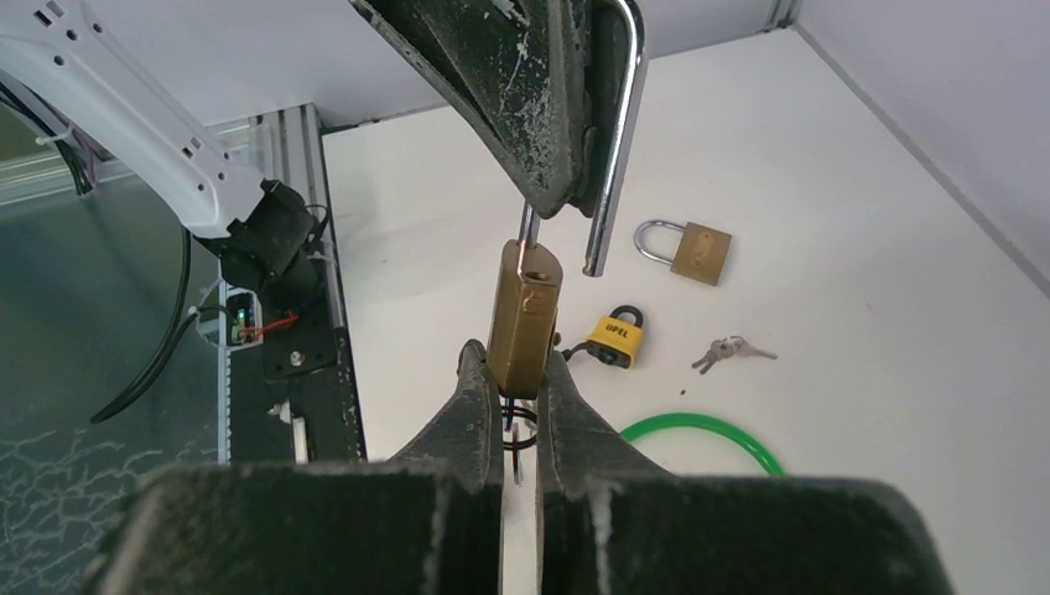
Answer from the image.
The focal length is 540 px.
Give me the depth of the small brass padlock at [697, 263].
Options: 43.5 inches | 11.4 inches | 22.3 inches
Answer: 22.3 inches
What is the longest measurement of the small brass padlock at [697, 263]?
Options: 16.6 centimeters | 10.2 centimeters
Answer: 10.2 centimeters
